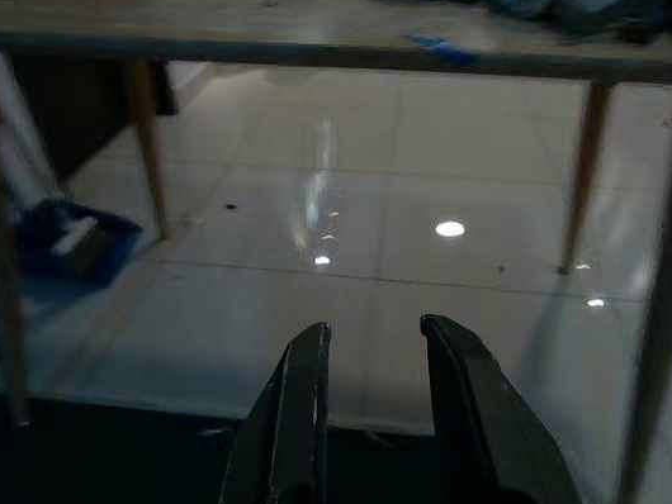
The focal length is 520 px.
The z-distance from the camera to point column 520, row 48 is 417 mm.
Of point column 440, row 36 and point column 452, row 378, the shallower in depth is point column 452, row 378.
The image puts point column 237, row 44 at a depth of 439 mm.
